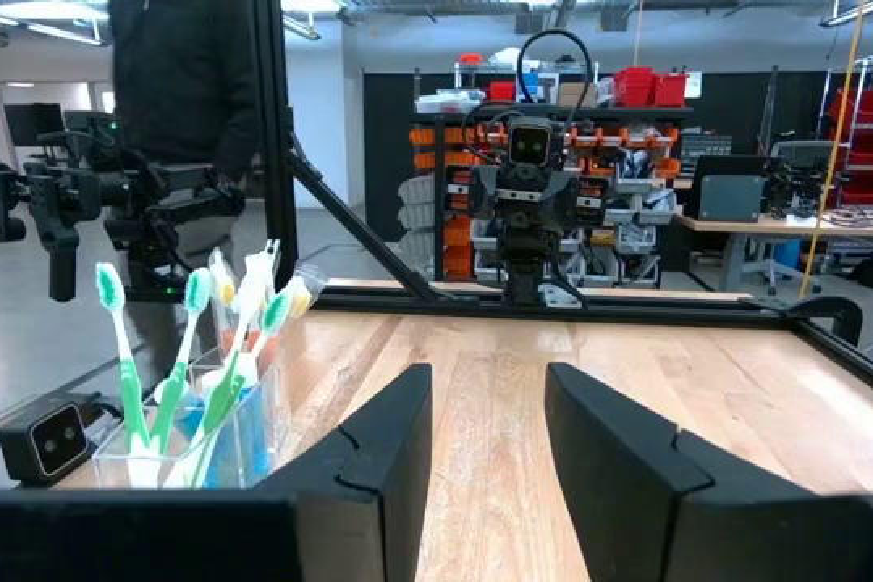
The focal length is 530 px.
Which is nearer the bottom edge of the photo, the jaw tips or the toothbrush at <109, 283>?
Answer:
The jaw tips are closer to the bottom edge than the toothbrush at <109, 283>.
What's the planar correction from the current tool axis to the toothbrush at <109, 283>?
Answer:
To line the gripper up with the toothbrush at <109, 283> in its own frame, it should move 22.5 cm left and 5.7 cm down.
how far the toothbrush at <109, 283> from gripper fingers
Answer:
Distance from the claw tips to the toothbrush at <109, 283> is estimated at 32.1 cm.
